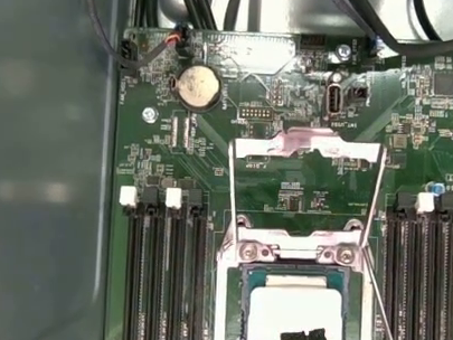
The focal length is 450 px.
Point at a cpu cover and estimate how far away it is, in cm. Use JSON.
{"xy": [304, 148], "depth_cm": 21.7}
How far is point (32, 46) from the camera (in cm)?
14.2
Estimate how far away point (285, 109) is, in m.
0.220
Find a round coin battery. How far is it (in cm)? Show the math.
Position in the image: (195, 86)
Edge pixels: (183, 69), (214, 106)
Span in pixels = √((214 − 183)² + (106 − 69)²) = 48 px
Actual span ≈ 2.3 cm
Distance from the camera = focal length × actual span ÷ span in pixels = 450 × 2.3 ÷ 48 = 21.6 cm
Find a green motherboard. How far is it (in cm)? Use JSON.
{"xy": [450, 122], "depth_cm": 22.2}
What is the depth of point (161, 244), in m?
0.211
